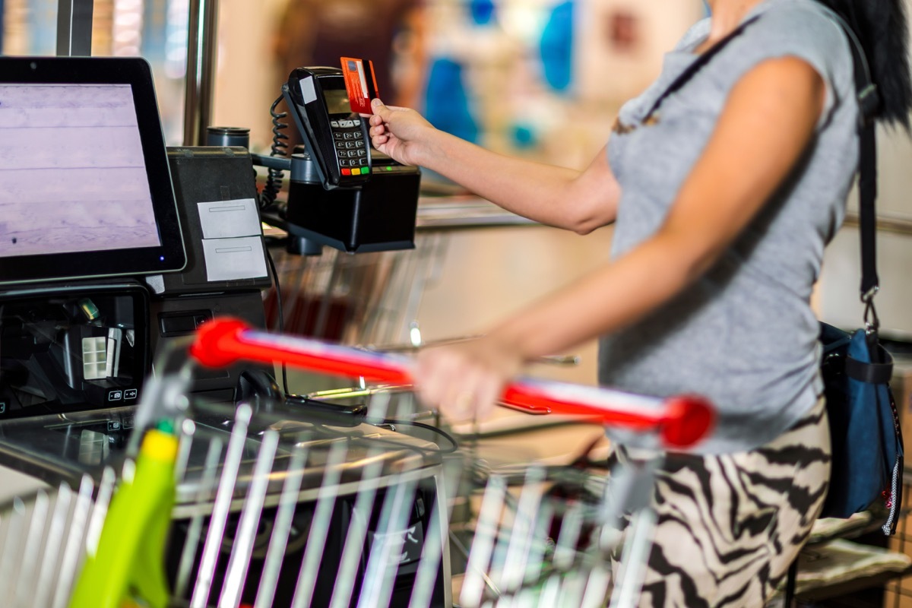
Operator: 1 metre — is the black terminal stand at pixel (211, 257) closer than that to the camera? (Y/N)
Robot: N.
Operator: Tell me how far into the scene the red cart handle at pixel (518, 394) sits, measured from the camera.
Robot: 1.555 metres.
